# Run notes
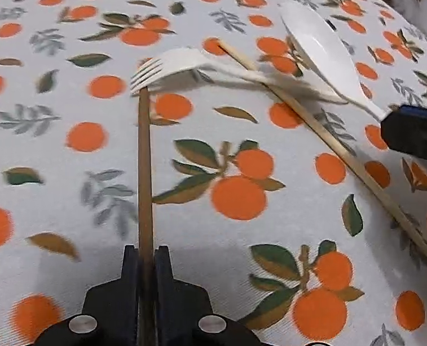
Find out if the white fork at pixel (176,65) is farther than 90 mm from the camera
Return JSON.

{"estimate": true}

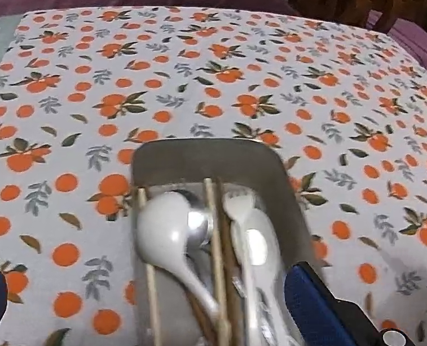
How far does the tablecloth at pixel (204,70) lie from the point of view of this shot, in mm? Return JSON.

{"estimate_mm": 460}

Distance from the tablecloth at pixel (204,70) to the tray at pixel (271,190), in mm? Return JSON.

{"estimate_mm": 232}

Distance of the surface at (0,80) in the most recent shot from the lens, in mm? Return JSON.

{"estimate_mm": 385}

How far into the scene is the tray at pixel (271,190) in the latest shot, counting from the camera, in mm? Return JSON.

{"estimate_mm": 298}

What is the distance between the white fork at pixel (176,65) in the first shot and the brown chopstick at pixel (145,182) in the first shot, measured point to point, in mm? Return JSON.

{"estimate_mm": 81}

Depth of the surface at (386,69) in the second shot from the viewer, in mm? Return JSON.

{"estimate_mm": 597}

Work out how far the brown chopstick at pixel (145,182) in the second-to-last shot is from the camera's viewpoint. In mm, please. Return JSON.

{"estimate_mm": 160}

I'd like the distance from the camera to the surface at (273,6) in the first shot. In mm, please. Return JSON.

{"estimate_mm": 294}

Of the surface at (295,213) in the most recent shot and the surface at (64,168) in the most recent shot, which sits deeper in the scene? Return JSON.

{"estimate": "surface at (64,168) in the most recent shot"}

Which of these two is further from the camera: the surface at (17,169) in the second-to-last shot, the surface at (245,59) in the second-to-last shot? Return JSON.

{"estimate": "surface at (245,59) in the second-to-last shot"}

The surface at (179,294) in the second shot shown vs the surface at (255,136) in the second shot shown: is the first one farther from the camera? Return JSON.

{"estimate": false}

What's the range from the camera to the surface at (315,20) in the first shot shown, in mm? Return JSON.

{"estimate_mm": 171}

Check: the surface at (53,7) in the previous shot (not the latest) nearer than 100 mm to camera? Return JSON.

{"estimate": false}

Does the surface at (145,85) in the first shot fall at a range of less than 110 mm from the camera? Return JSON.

{"estimate": false}

